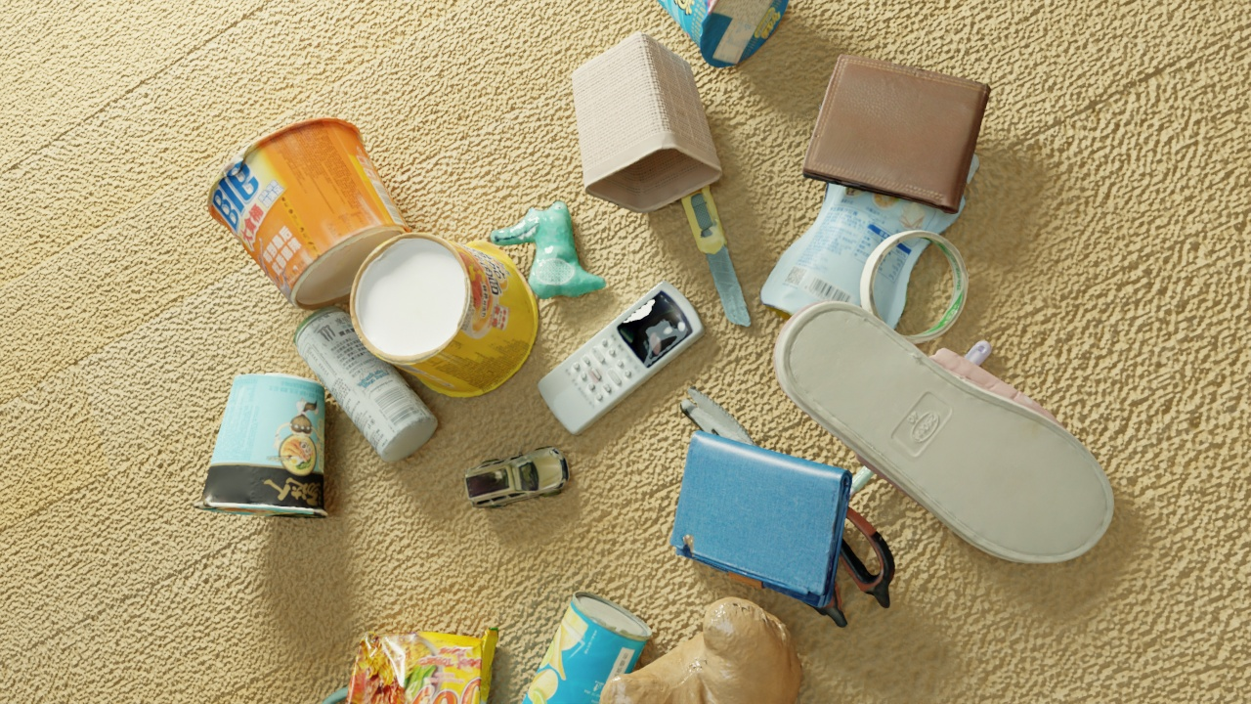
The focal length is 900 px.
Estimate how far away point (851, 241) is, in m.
0.691
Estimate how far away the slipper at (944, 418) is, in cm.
65.2
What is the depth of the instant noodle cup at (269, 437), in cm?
79.7
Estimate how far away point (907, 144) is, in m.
0.674
